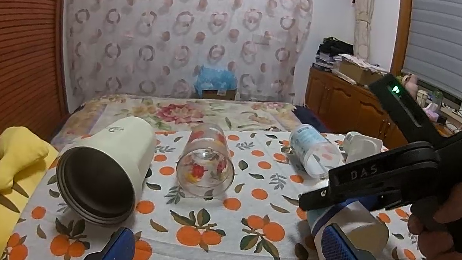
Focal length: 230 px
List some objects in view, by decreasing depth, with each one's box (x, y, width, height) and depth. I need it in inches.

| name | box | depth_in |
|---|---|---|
| blue plastic bag | [194, 67, 43, 30] | 80.5 |
| cardboard box | [202, 89, 34, 12] | 78.4 |
| wooden cabinet | [305, 68, 102, 81] | 70.1 |
| clear plastic bottle | [290, 124, 53, 55] | 15.4 |
| clear plastic cup | [177, 123, 58, 75] | 10.3 |

